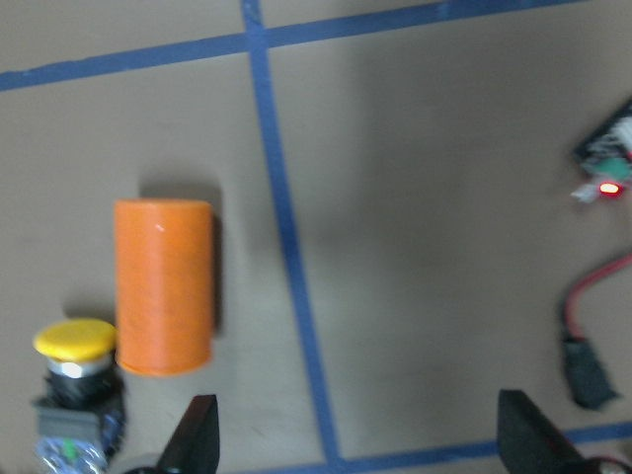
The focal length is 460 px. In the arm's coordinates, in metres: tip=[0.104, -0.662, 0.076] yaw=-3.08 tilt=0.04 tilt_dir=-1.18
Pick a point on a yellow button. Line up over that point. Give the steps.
Yellow button: at (75, 340)
Where the gripper would land: (345, 332)
Offset right in the image ≈ -0.140 m
Offset up in the image ≈ 0.001 m
Image right, in the arm's axes = (cos(yaw), sin(yaw)) = (cos(-3.08), sin(-3.08)) = (-0.998, -0.062)
Image up, in the arm's axes = (-sin(yaw), cos(yaw)) = (0.062, -0.998)
Move = offset right × image right + offset up × image up = -0.140 × (-0.998, -0.062) + 0.001 × (0.062, -0.998) = (0.140, 0.008) m
New position = tip + move = (0.104, -0.662) + (0.140, 0.008) = (0.244, -0.654) m
Length of the move = √(0.140² + 0.008²) = 0.140 m
Lined up before the move (within 0.02 m)? 0.140 ≥ 0.02, so no
